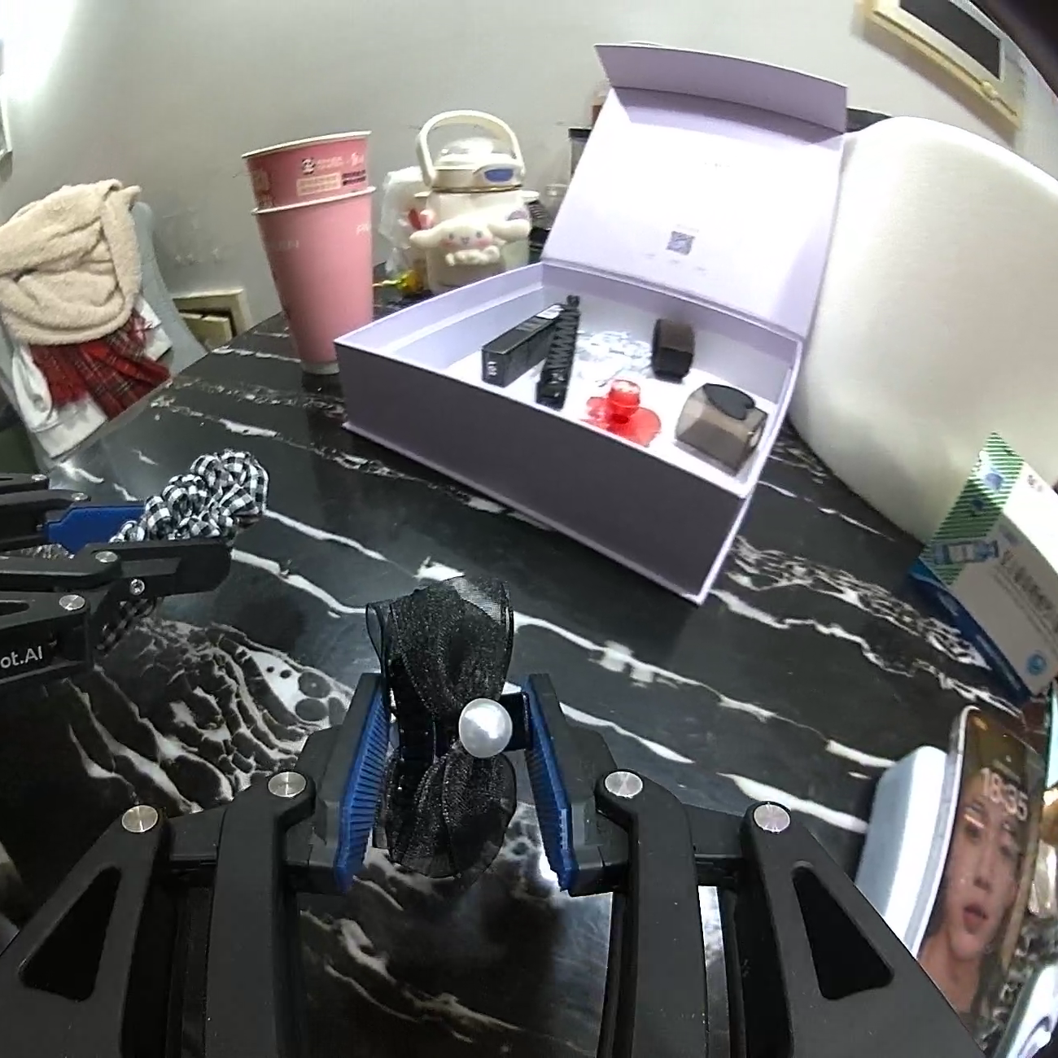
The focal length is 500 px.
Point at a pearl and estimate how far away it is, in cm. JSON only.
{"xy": [486, 721], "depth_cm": 8.7}
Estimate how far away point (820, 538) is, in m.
0.220
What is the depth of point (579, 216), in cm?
34.0
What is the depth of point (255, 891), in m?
0.050
